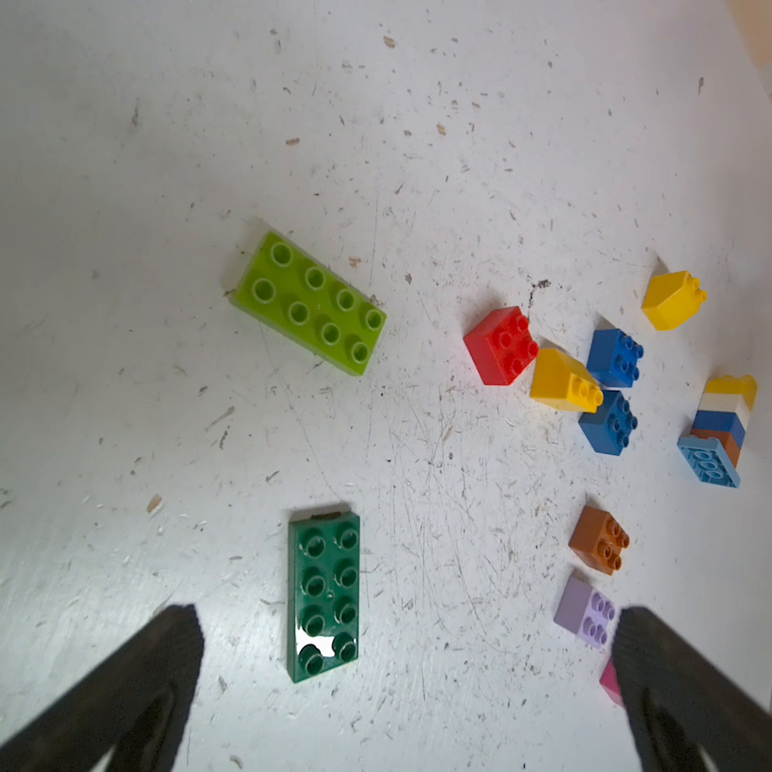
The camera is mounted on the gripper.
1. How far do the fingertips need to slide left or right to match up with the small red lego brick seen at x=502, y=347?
Close to 51 millimetres right.
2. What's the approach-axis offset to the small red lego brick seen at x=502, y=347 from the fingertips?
Roughly 155 millimetres.
